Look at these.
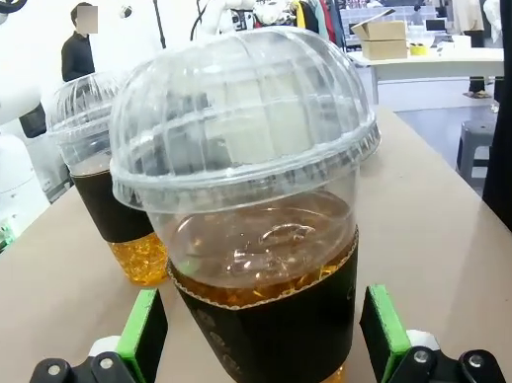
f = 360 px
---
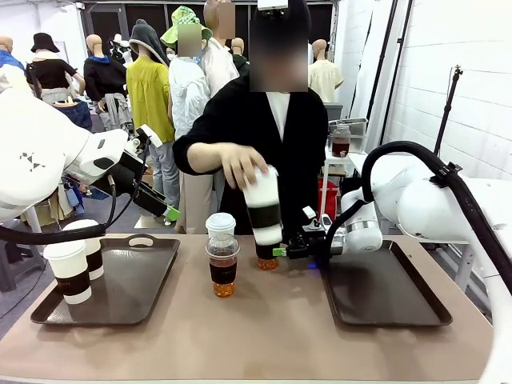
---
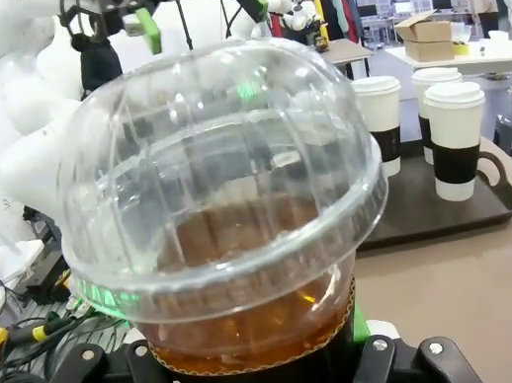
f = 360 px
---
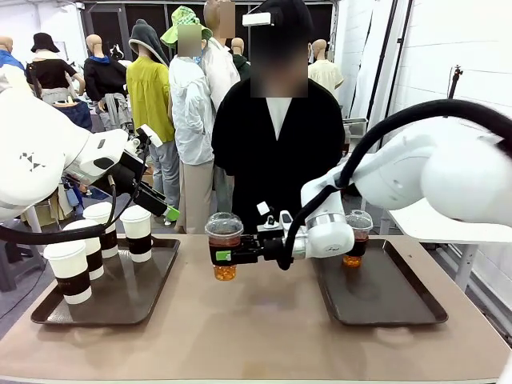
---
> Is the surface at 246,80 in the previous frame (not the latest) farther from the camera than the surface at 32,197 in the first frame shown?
no
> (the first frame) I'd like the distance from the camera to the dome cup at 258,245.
10.1 centimeters
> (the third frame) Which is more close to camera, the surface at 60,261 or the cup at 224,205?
the cup at 224,205
